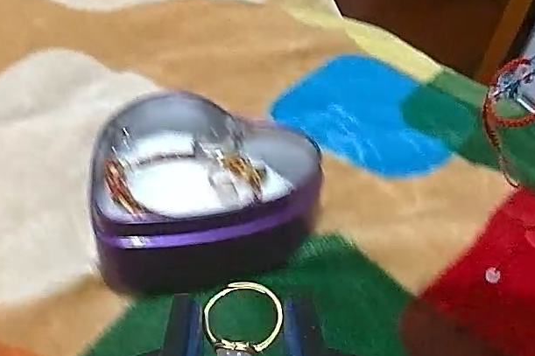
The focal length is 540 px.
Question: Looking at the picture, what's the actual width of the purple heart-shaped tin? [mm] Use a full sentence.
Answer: A grasp on the purple heart-shaped tin requires a jaw opening of about 92 mm.

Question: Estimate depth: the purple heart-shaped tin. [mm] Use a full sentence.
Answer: From where the picture was taken, the purple heart-shaped tin is about 197 mm away.

